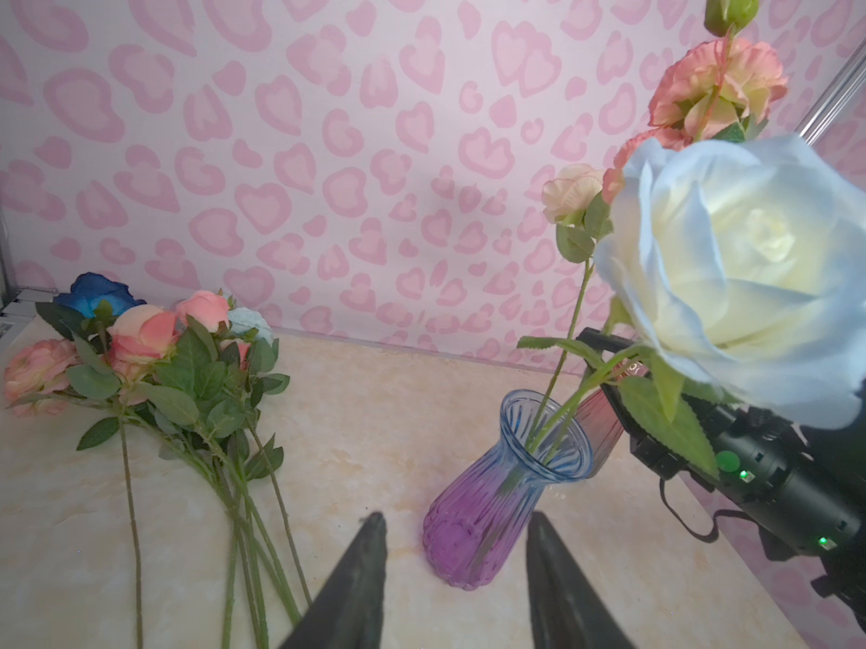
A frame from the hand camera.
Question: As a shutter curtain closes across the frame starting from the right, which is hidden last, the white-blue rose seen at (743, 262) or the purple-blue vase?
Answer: The purple-blue vase.

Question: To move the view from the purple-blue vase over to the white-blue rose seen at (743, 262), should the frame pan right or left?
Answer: Right.

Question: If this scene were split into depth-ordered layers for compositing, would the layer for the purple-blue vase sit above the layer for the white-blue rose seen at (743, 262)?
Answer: No.

